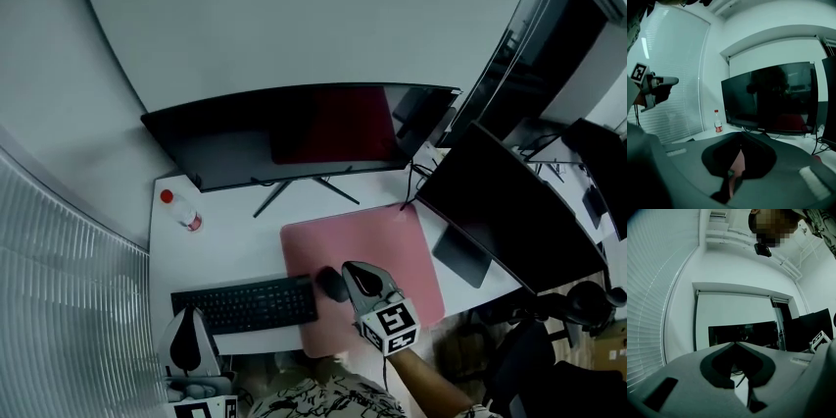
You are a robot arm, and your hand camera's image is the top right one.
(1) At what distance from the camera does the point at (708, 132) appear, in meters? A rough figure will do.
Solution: 0.59 m
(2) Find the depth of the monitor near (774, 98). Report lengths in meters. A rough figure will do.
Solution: 0.26 m
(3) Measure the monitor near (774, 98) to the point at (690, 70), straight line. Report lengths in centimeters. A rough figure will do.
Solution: 78 cm
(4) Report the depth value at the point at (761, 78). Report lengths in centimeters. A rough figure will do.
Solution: 29 cm
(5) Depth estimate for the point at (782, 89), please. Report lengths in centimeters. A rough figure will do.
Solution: 23 cm
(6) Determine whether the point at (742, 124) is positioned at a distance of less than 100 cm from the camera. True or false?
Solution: True
